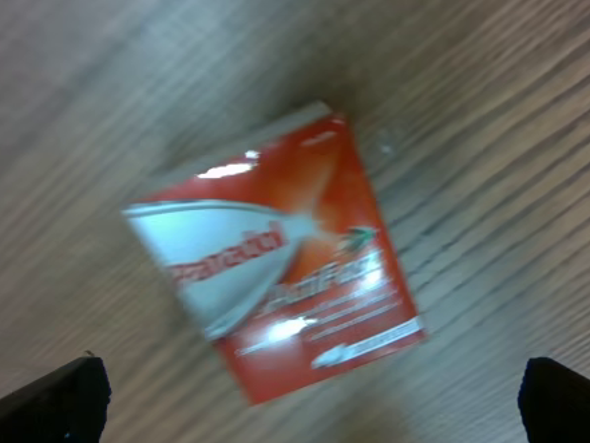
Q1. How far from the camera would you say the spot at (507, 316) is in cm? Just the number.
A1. 18.4

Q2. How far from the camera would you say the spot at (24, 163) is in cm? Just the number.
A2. 15.3

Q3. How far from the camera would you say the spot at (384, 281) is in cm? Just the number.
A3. 13.9

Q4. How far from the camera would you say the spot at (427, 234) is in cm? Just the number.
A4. 16.9

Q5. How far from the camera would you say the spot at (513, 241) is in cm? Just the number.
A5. 17.2

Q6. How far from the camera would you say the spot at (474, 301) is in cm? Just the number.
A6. 18.1

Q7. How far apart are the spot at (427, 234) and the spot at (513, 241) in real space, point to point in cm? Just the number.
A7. 3.6

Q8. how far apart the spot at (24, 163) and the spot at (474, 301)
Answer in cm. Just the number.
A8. 18.0

